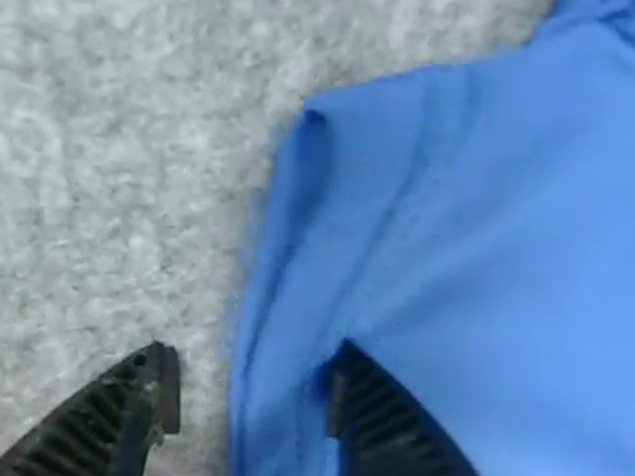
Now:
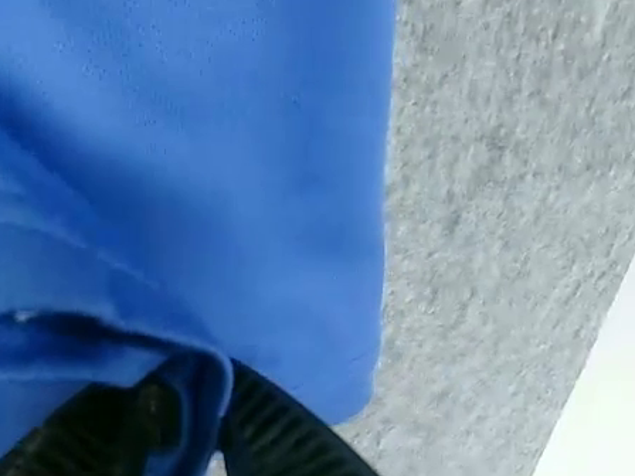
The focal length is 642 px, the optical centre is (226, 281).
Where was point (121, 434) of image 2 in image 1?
on the gripper
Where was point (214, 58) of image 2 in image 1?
out of view
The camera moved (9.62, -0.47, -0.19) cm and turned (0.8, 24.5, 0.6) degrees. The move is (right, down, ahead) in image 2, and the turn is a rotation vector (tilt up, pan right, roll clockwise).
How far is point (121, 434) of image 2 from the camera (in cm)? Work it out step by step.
Match in image 1: it moves with the camera, so can't triangulate
Depth: about 11.0 cm
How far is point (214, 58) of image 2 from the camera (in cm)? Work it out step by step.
Match in image 1: out of view, so can't triangulate
Depth: about 13.4 cm
